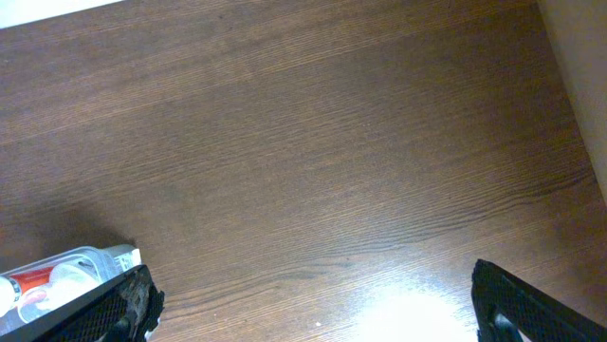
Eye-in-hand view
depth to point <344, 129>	41.5 cm
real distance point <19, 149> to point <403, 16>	53.9 cm
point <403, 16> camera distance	43.4 cm
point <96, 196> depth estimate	38.8 cm
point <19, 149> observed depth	38.6 cm
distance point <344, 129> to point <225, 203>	18.5 cm
